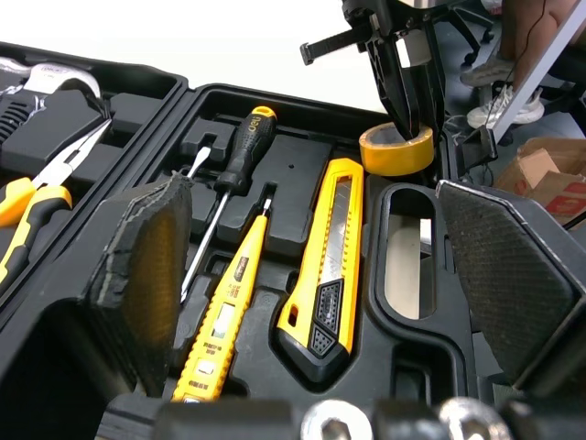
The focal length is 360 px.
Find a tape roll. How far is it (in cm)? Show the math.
Pixel: (389, 155)
Edges: (361, 148), (433, 148)
Apparent size = 433 - 361 = 72 px
Actual size ≈ 4.4 cm
Depth = focal length × actual size / apparent size = 360 × 4.4 / 72 = 22.0 cm
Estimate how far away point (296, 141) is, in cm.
25.2
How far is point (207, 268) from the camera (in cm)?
19.9
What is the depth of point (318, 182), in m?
0.230
